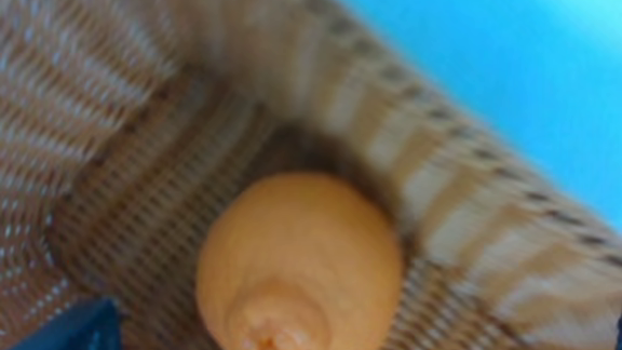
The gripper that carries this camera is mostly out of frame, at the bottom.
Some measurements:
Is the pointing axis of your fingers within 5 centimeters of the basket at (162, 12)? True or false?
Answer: false
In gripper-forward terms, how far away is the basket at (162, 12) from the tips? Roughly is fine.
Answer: 0.17 meters
